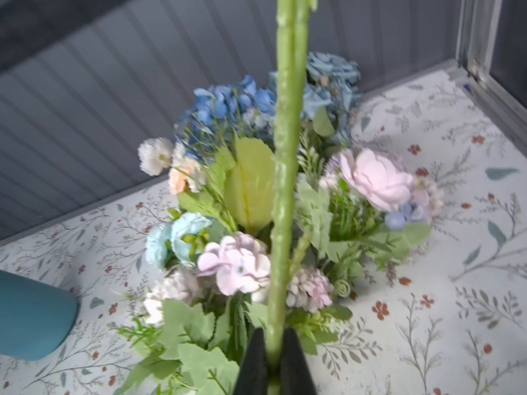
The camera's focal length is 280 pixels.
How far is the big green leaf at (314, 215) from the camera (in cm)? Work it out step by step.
Physical size ≈ 7.2 cm
Opposite edges: (310, 185), (320, 257)
Apparent size = √((320 - 310)² + (257 - 185)²) = 73 px
Distance from the camera = focal length × physical size / apparent size = 280 × 7.2 / 73 = 27.6 cm
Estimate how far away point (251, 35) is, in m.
0.439
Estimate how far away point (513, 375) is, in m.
0.228
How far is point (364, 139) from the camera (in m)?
0.436
